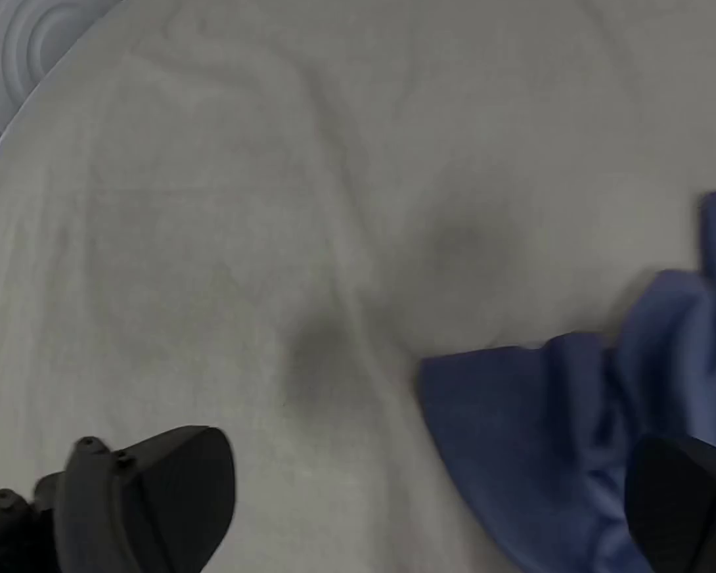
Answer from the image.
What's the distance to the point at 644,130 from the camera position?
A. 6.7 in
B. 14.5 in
A. 6.7 in
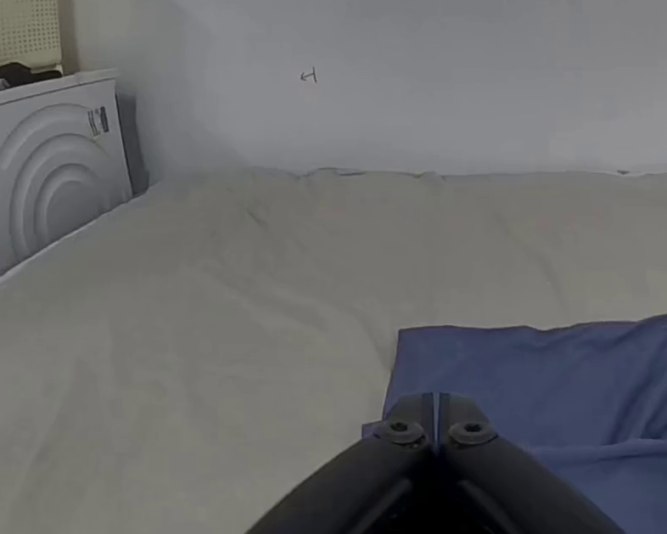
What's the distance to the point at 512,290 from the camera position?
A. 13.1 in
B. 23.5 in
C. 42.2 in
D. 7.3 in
B. 23.5 in
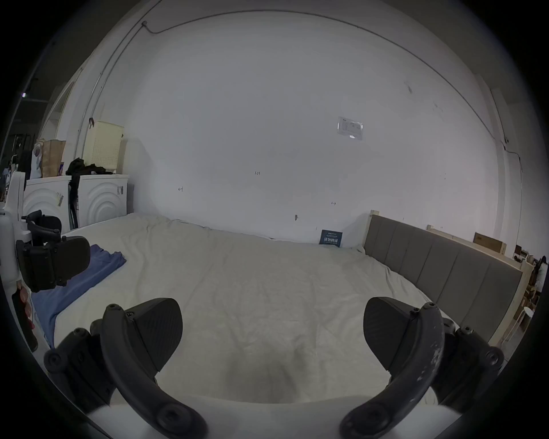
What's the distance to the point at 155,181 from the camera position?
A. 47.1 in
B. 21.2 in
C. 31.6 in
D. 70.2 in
A. 47.1 in
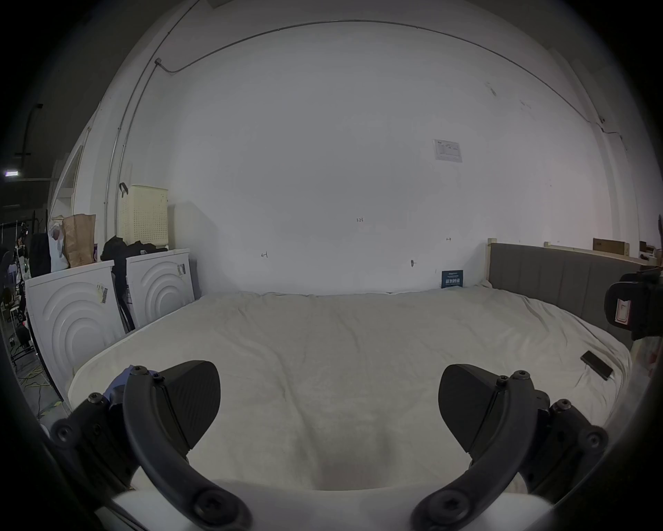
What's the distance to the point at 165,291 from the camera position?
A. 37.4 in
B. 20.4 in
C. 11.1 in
A. 37.4 in
